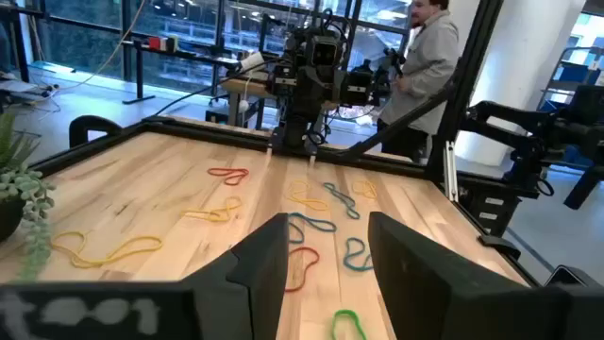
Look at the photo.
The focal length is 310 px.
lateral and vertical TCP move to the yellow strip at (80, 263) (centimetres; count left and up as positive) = (25, -14)
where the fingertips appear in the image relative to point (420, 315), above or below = above
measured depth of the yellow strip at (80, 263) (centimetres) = 32
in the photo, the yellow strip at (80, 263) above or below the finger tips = below
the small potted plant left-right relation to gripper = left
